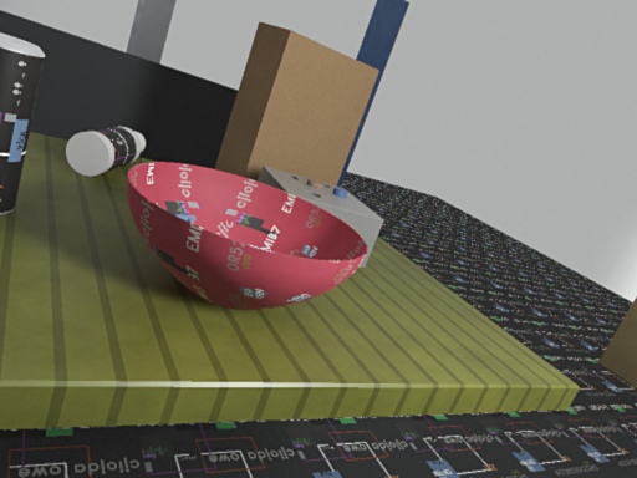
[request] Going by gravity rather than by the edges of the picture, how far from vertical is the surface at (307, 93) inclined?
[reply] 0°
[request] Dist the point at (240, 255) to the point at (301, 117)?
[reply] 16 inches
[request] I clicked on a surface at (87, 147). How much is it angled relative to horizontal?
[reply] 90°
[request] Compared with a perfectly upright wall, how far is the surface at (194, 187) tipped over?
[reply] 23°
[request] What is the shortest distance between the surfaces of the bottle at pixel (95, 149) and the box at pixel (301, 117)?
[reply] 4 inches
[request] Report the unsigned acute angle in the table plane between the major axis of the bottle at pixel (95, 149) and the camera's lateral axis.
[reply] 88°
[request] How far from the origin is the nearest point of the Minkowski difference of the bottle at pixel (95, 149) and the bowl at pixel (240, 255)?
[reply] 6 inches
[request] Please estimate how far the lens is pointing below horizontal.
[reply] 15°
